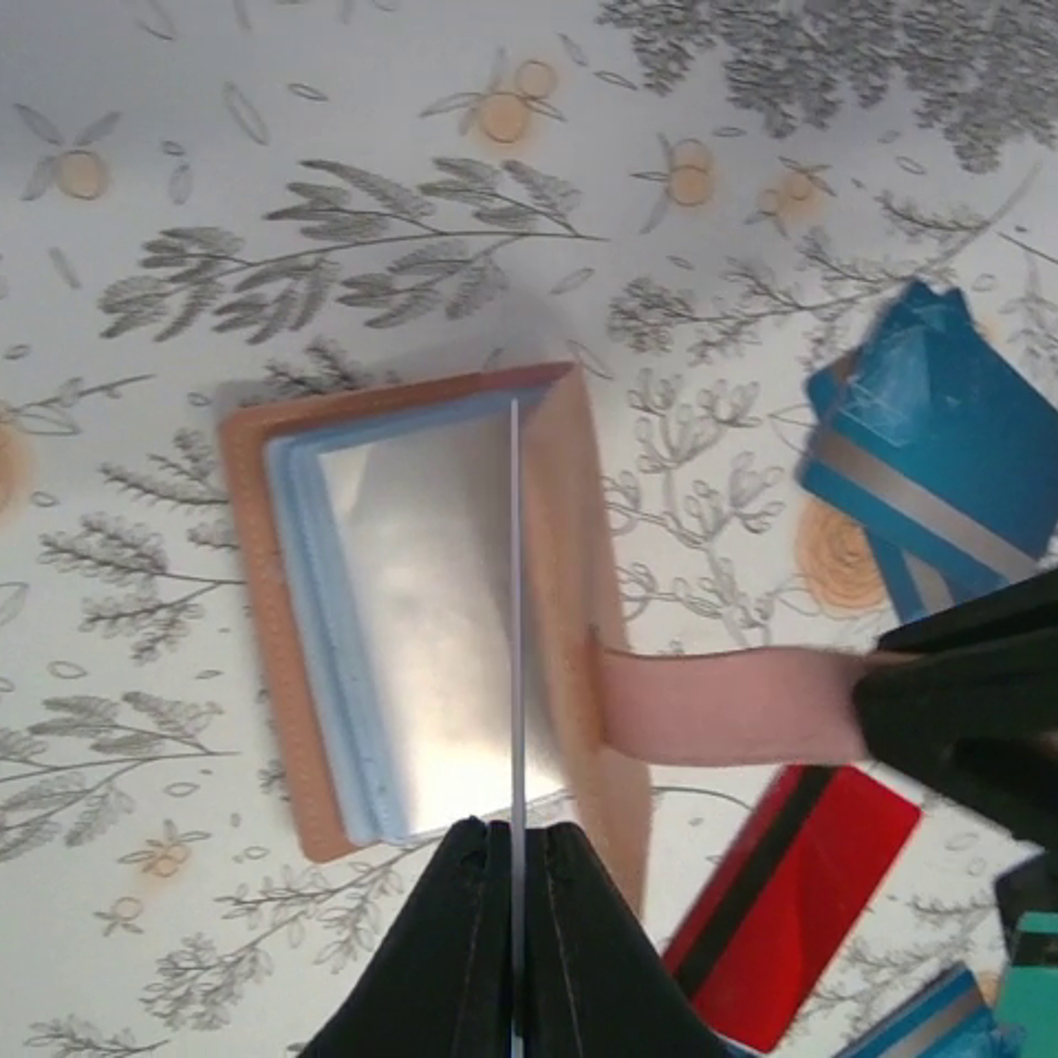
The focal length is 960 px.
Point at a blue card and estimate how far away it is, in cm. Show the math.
Pixel: (948, 457)
Edges: (888, 543), (1011, 368)
Size in the image = sqrt((1011 - 888)**2 + (543 - 368)**2) = 214 px
Physical size ~ 5.9 cm
Distance from the camera = focal length * physical size / size in the image = 960 * 5.9 / 214 = 26.5 cm
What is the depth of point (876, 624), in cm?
26.3
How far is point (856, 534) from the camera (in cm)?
25.6
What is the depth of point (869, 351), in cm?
24.5
